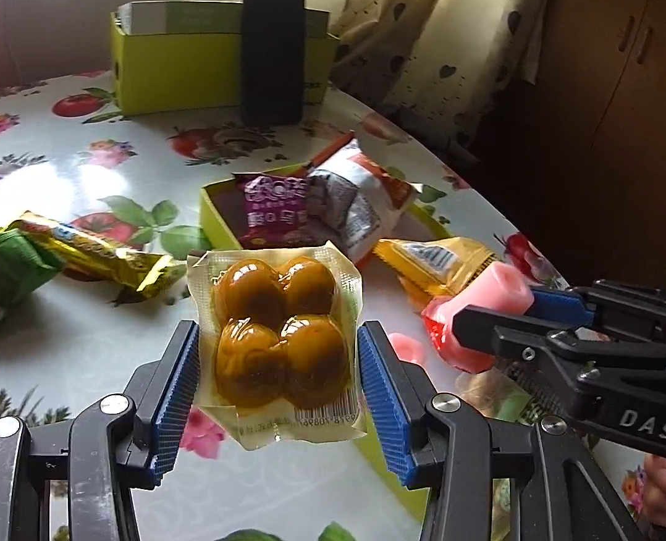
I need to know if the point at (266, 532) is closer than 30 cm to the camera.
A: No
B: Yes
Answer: B
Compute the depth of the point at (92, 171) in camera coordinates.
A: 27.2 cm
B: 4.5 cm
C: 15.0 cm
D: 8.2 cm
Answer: A
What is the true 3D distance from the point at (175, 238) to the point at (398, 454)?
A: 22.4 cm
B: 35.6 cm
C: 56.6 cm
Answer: A
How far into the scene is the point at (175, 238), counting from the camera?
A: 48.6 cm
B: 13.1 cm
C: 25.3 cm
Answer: C
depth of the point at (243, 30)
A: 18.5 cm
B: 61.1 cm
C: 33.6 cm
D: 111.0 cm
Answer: C
